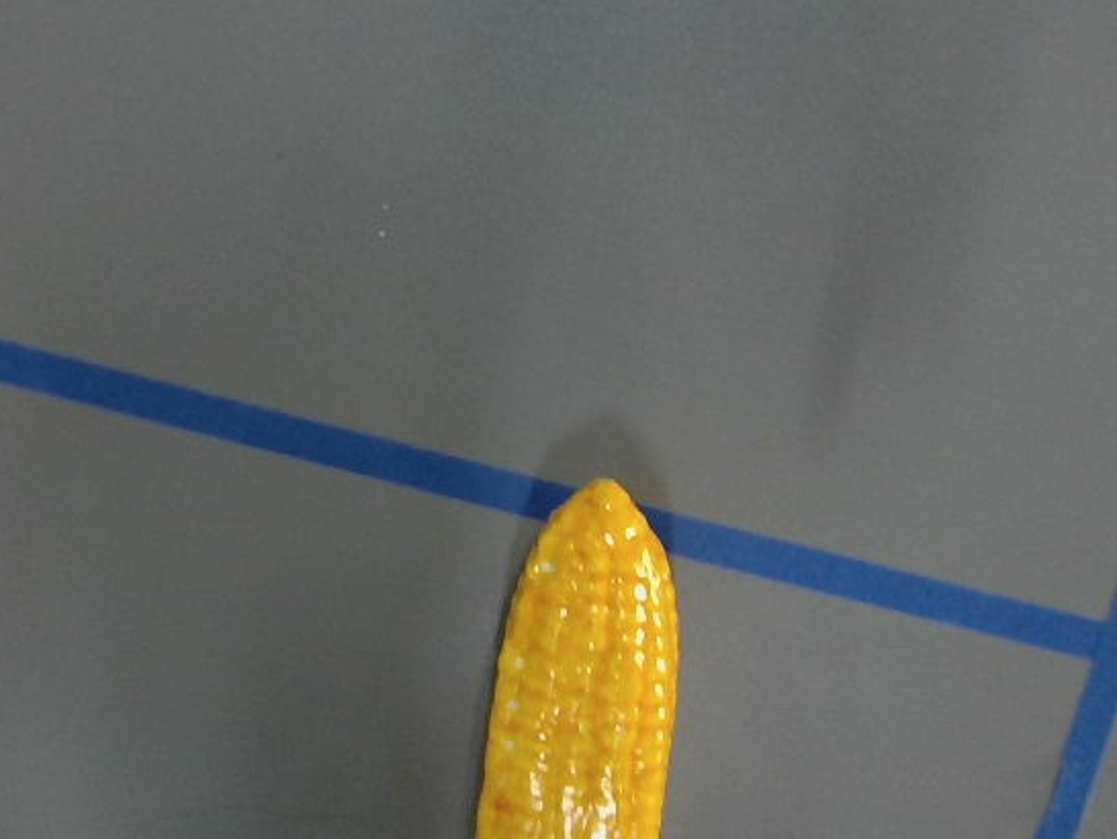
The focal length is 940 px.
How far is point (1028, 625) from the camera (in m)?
0.231
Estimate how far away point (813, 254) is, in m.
0.221
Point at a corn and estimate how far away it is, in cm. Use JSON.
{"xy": [582, 717], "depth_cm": 19.4}
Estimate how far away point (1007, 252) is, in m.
0.221
